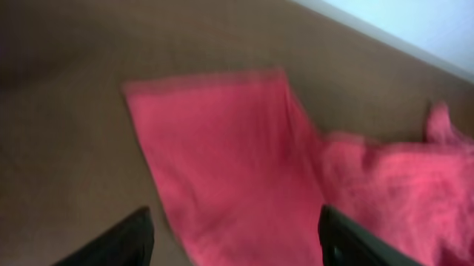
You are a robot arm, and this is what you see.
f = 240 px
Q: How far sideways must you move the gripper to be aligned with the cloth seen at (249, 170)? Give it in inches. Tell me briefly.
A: About 0.5 in right.
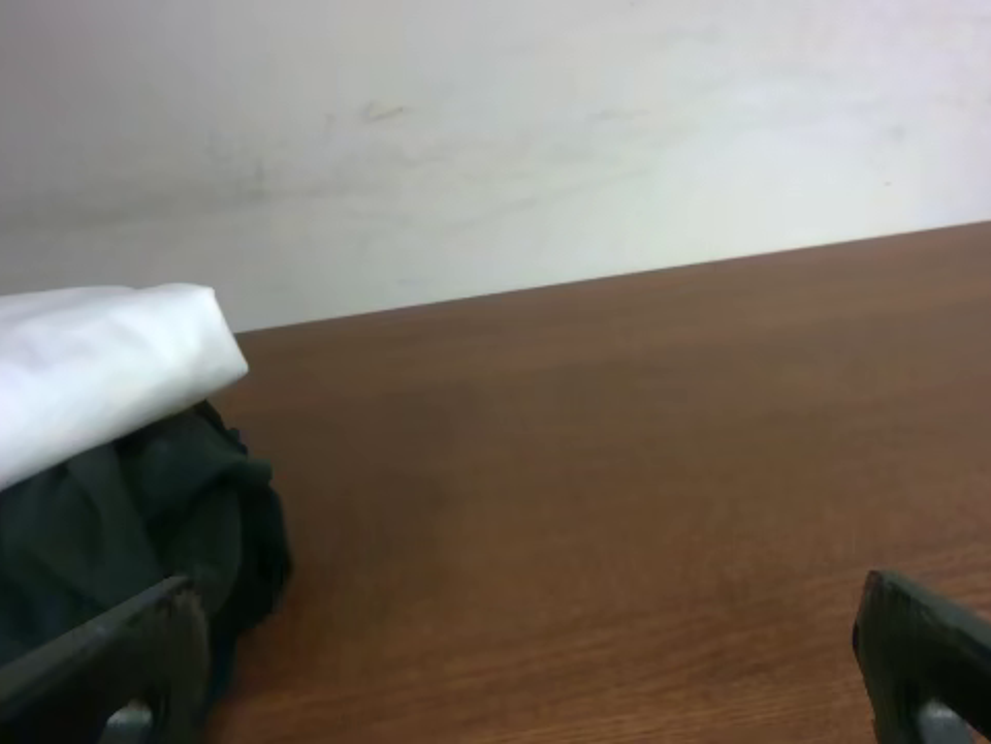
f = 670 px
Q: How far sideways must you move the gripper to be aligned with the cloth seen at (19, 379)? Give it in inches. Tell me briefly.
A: About 6.6 in left.
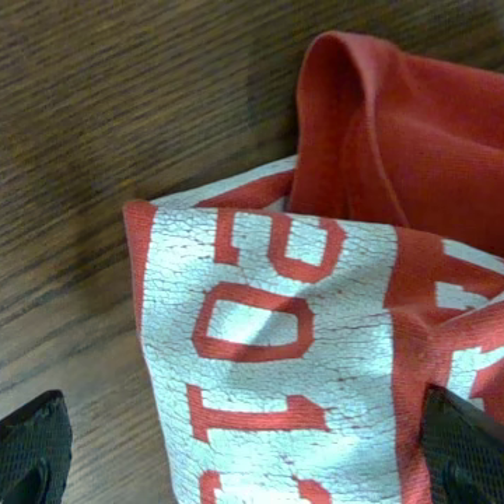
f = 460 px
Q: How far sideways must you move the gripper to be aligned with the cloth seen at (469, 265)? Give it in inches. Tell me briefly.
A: About 2.1 in right.
